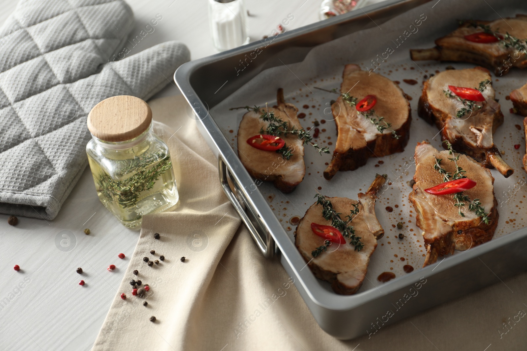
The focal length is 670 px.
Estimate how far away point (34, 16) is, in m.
0.682
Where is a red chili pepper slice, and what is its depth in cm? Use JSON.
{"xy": [452, 187], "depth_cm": 56.6}
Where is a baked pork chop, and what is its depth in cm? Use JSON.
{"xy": [448, 206], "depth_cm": 56.3}
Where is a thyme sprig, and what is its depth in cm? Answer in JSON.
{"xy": [282, 129], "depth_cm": 60.4}
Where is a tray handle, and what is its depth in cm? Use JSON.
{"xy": [252, 229], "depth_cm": 55.1}
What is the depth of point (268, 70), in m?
0.643
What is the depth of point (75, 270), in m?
0.554
